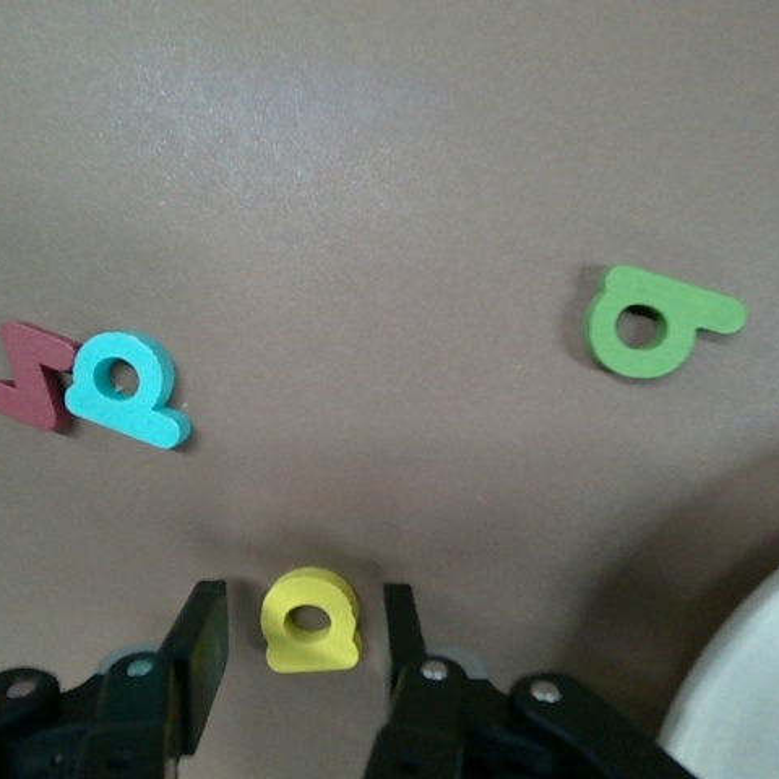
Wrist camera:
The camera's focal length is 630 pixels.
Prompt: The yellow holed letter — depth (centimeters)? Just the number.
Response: 16.0

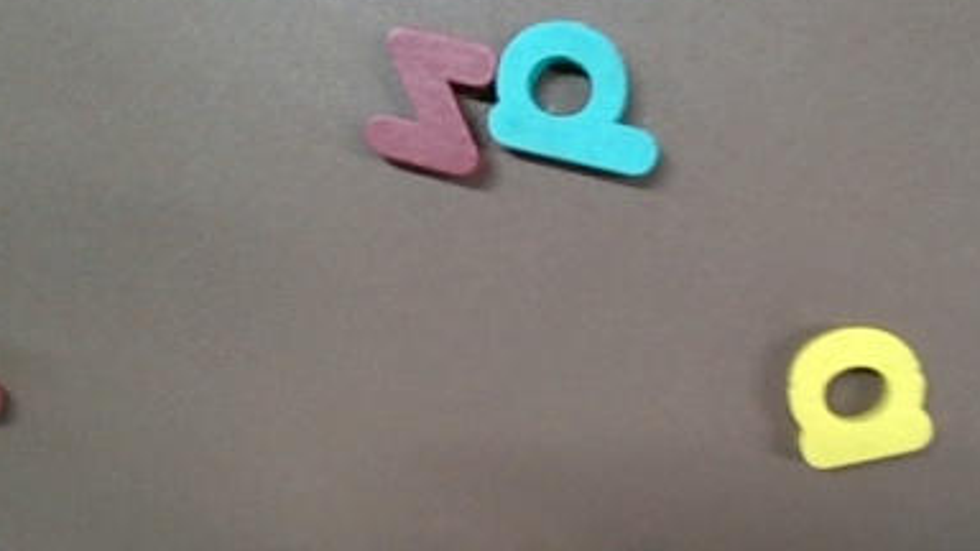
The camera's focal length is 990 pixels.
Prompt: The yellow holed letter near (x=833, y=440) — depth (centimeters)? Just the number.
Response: 18.4

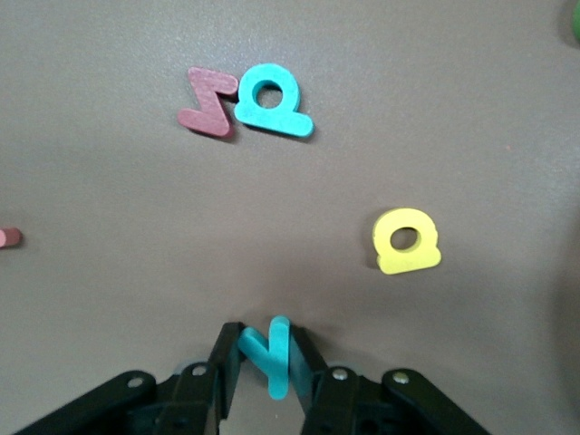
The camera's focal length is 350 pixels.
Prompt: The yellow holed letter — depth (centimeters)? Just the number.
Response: 13.8

